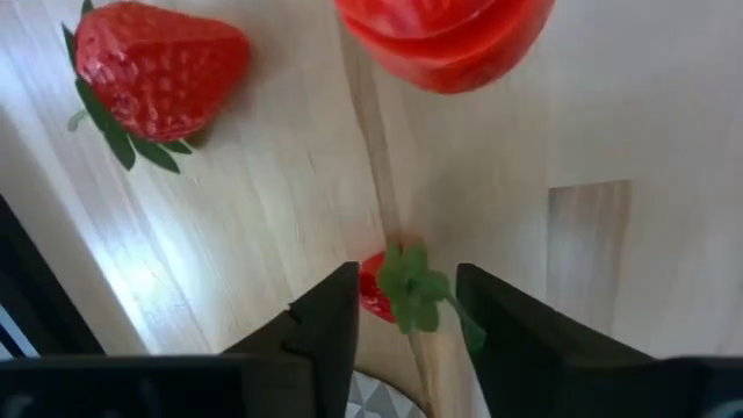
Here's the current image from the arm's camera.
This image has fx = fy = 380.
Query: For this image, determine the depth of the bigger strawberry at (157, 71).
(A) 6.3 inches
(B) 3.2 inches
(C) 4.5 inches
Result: B
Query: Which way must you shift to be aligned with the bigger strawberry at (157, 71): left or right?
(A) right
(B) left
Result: B
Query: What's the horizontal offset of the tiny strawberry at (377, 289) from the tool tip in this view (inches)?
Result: 0.4 inches left
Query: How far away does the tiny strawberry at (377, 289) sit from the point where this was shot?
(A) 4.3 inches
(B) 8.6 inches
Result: A
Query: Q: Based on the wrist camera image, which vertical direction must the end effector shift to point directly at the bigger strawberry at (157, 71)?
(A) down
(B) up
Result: B
